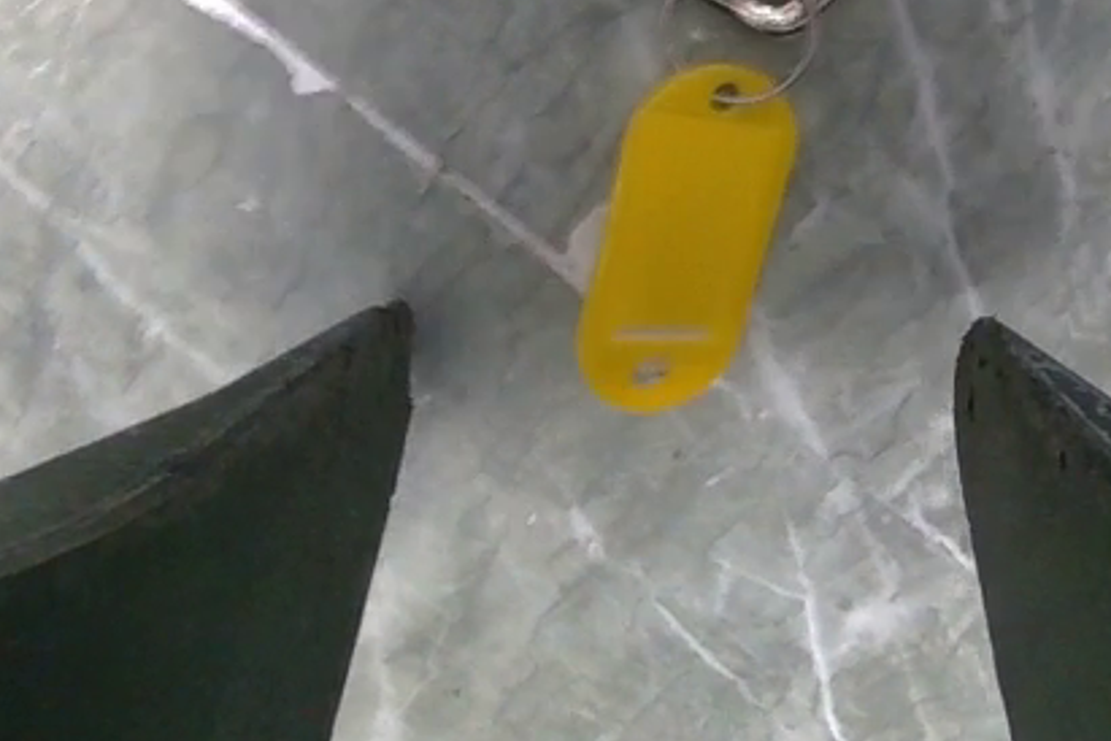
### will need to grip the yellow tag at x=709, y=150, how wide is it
approximately 2.1 cm

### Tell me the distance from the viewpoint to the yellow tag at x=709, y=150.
approximately 14.1 cm

